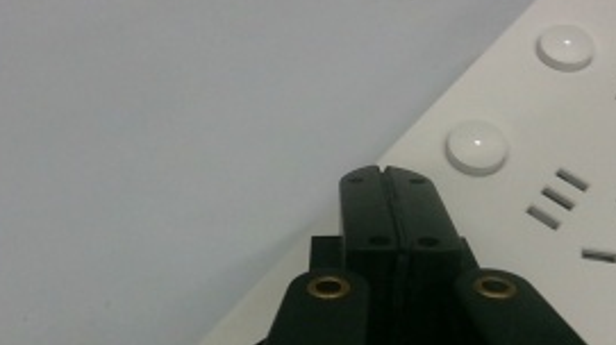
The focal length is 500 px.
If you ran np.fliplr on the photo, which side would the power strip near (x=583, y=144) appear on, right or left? Left
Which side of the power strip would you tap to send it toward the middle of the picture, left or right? Right
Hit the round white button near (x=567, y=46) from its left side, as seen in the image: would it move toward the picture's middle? No
